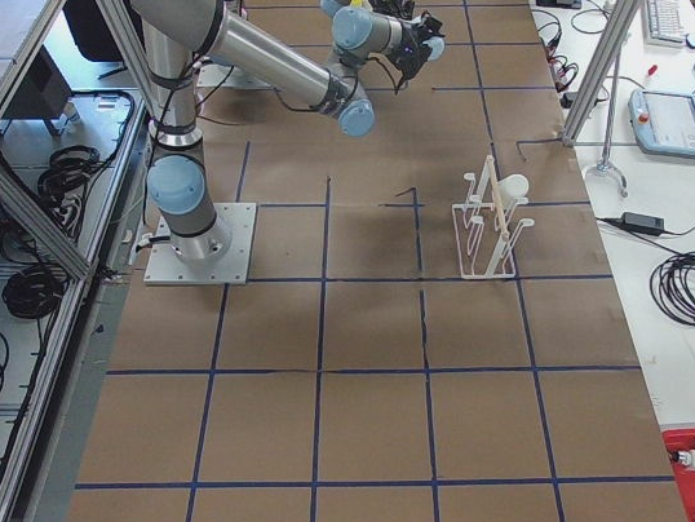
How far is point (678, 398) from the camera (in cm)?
110.0
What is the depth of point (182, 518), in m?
0.92
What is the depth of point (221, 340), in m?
1.10
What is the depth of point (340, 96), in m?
0.94
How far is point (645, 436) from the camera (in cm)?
98.1
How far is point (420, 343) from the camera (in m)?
1.09
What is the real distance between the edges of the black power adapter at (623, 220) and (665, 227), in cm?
11.3
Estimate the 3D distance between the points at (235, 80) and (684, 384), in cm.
153.7
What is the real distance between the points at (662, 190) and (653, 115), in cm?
29.4
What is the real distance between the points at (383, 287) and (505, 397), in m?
0.38
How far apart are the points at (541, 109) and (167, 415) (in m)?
1.37
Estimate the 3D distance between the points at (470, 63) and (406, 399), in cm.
118.9
